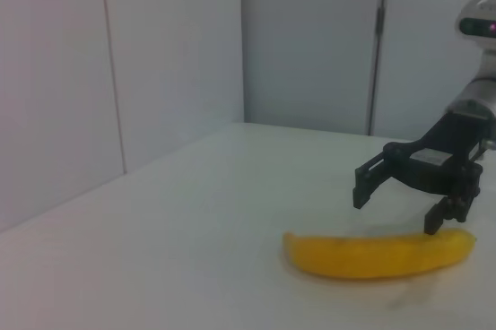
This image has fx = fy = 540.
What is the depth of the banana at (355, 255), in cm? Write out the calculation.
Physical size ≈ 17.1 cm
Edge pixels: (288, 257), (470, 252)
Apparent size = √((470 − 288)² + (257 − 252)²) = 182 px
Depth = focal length × physical size ÷ apparent size = 540 × 17.1 ÷ 182 = 50.7 cm
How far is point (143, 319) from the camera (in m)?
0.434
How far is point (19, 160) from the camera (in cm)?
57.6
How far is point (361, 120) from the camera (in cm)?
95.9
